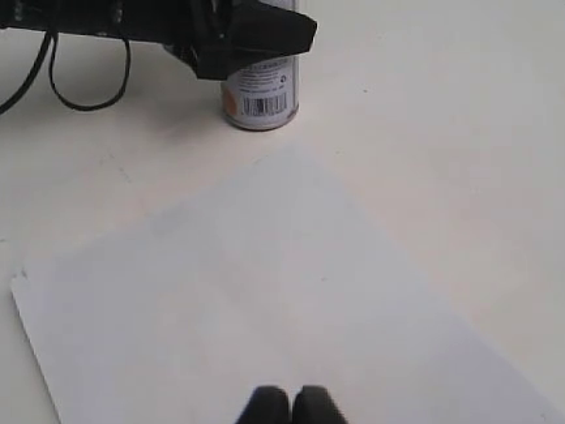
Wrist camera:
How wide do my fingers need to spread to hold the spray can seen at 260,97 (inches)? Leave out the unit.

2.2

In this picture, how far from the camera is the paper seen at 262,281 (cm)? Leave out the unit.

39.7

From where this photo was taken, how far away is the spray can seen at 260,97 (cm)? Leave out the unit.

45.9

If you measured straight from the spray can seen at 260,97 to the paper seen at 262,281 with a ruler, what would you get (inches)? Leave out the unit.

5.7

